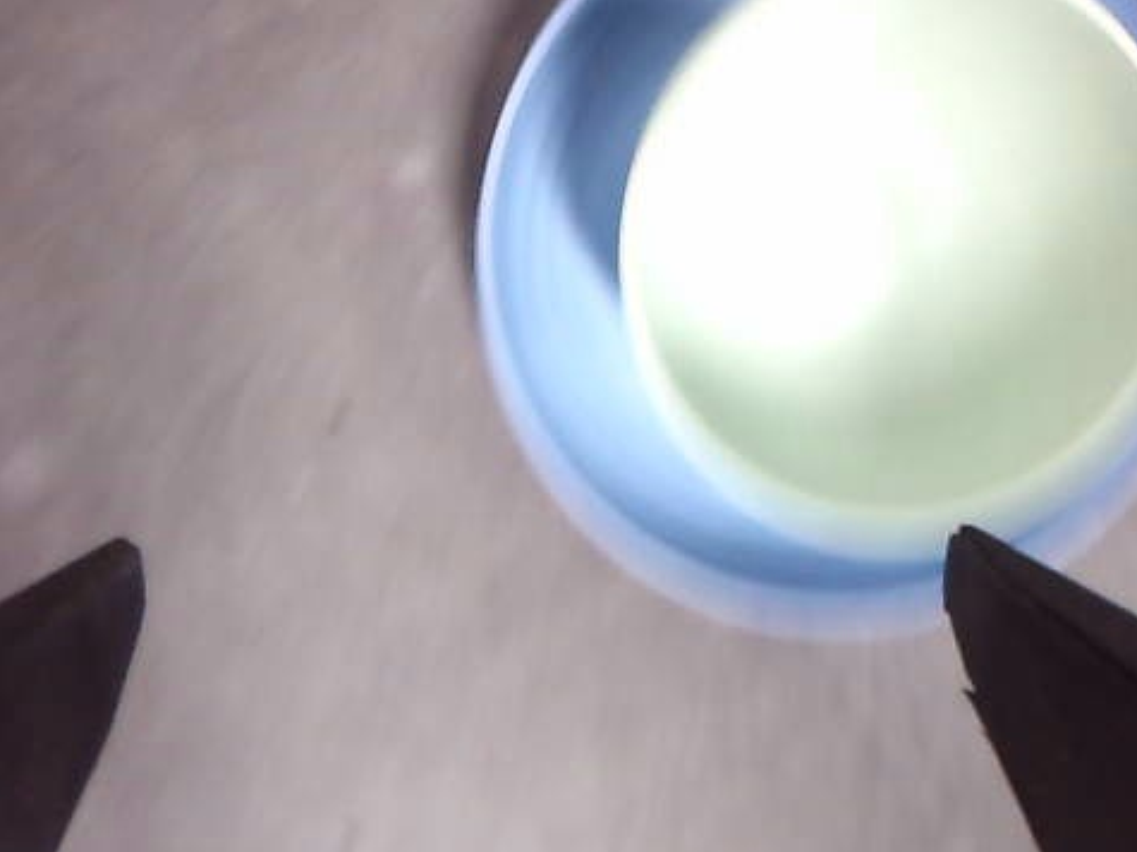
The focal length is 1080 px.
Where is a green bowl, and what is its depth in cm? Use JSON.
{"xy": [910, 207], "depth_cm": 29.8}
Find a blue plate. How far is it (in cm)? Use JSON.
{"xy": [587, 422], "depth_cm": 28.6}
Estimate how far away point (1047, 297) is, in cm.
27.8
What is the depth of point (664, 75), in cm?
28.7
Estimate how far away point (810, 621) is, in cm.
31.3
